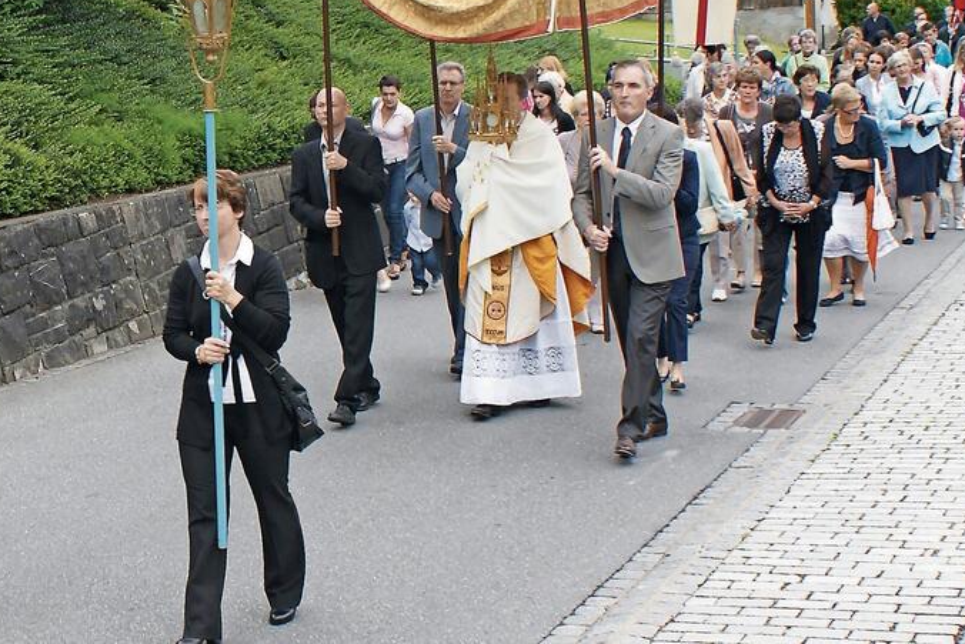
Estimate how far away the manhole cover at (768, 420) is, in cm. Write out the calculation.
Endpoints: (734, 420), (797, 420)
Real size ≈ 35.6 cm
Size in the image = 797 − 734 = 63 px
Focal length ≈ 1730 px
Distance from the camera = focal length × real size / size in the image = 1730 × 35.6 / 63 = 977.6 cm
